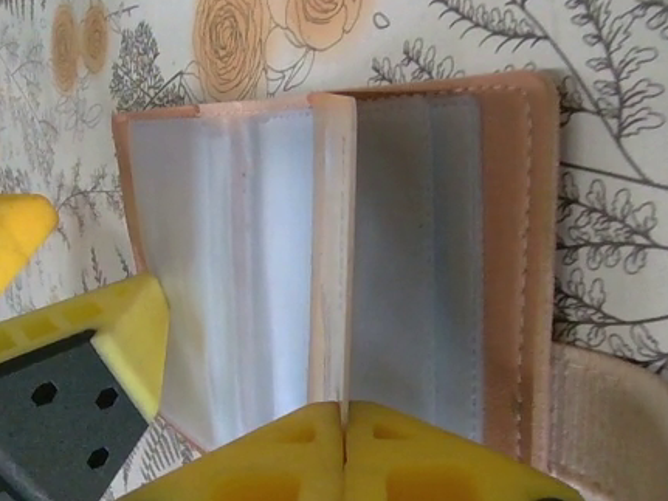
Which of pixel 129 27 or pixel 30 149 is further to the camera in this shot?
pixel 30 149

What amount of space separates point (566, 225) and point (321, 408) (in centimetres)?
4.6

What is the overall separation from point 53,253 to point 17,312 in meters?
0.101

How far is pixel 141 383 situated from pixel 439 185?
0.109 metres

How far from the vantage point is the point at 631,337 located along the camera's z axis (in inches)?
3.39

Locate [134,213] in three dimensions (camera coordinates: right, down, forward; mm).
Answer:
(-67, -13, 203)

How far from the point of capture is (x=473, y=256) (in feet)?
0.329

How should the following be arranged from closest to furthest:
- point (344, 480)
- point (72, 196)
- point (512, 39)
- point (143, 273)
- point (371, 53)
point (344, 480) → point (512, 39) → point (371, 53) → point (143, 273) → point (72, 196)

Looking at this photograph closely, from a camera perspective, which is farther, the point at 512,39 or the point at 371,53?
the point at 371,53

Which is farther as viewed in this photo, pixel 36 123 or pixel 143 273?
pixel 36 123

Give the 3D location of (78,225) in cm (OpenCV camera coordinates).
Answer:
(-11.6, -1.1, 27.5)

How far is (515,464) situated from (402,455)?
0.013 m

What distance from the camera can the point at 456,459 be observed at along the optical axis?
7.4 centimetres

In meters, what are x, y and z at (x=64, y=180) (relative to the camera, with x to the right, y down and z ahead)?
(-0.128, -0.033, 0.285)

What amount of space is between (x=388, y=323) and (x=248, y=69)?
78 millimetres

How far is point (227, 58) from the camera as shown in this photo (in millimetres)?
161

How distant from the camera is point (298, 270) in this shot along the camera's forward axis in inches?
5.46

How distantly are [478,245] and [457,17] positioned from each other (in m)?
0.039

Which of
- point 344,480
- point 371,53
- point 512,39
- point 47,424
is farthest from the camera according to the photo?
point 47,424

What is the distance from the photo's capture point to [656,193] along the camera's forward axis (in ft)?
0.265

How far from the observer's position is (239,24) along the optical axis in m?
0.154

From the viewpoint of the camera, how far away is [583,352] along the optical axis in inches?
3.61

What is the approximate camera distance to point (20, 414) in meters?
0.148
